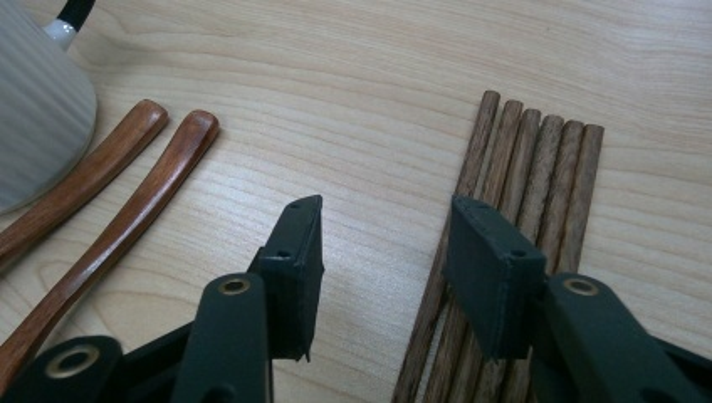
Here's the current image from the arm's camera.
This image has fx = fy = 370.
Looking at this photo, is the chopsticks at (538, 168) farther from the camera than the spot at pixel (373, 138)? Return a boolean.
False
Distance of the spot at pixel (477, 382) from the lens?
10.3 centimeters.
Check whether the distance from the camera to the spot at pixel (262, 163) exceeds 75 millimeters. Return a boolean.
True
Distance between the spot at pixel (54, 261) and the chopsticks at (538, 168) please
18.0 centimeters.
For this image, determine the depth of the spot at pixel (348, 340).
11.5 centimeters.
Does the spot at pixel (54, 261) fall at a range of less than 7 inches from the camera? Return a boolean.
True
